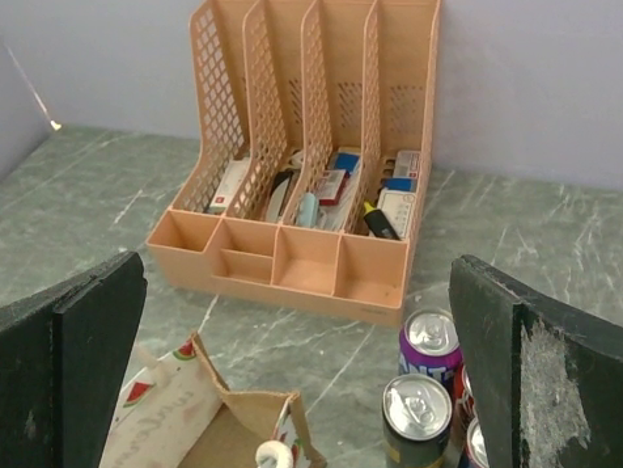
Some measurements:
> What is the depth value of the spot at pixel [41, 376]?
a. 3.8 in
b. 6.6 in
a.
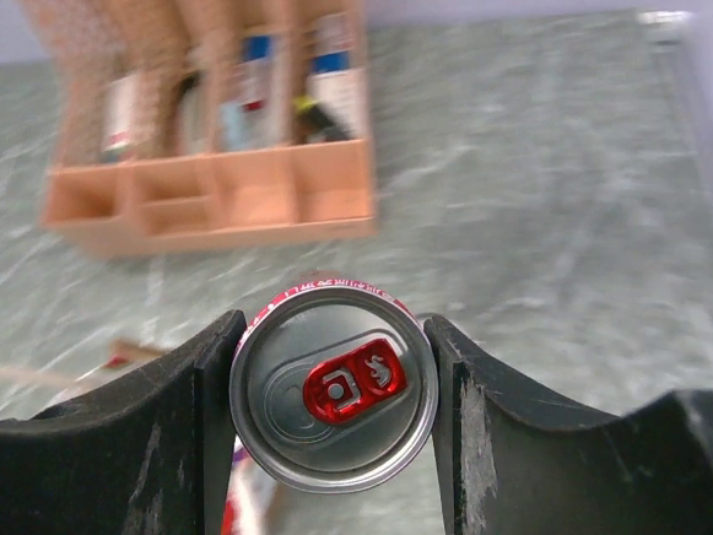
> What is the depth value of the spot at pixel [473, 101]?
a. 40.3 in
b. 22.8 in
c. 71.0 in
b.
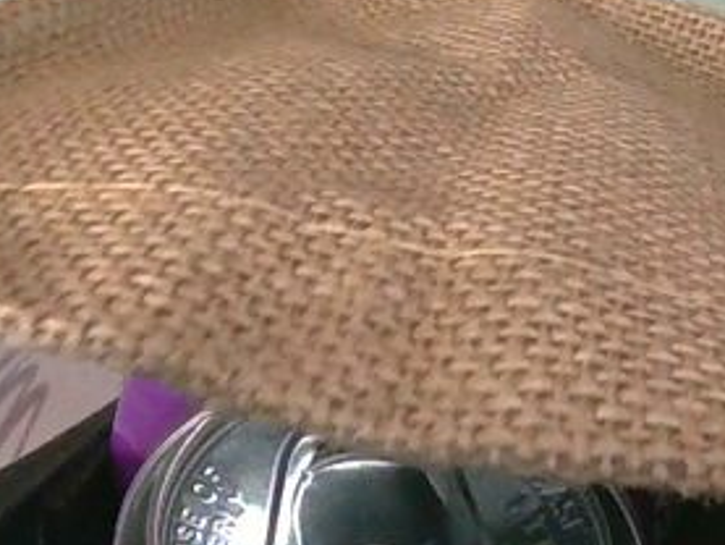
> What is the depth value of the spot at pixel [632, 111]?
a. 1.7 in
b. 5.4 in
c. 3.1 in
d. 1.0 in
b.
